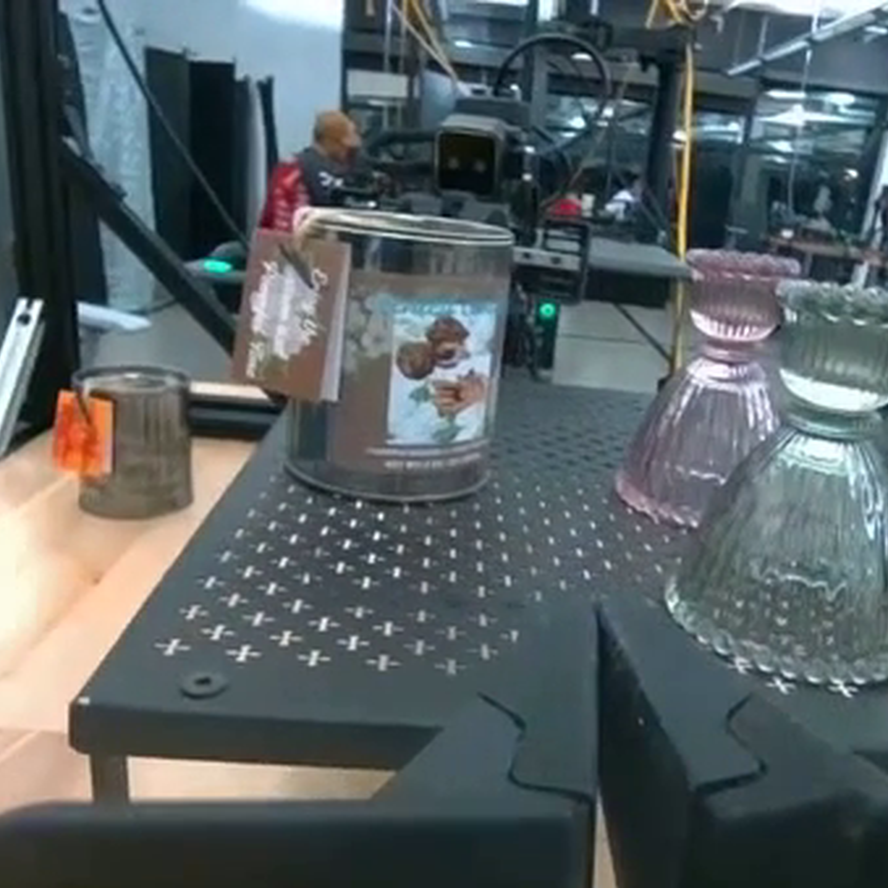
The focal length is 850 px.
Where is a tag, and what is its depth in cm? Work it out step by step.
Location: (79, 423)
Endpoints: (82, 402), (82, 475)
Size in the image = 475 − 402 = 73 px
Real size ≈ 4.9 cm
Depth = focal length × real size ÷ size in the image = 850 × 4.9 ÷ 73 = 57.1 cm
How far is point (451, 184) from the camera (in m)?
0.573
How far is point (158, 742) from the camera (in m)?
0.173
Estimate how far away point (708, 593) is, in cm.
22.5
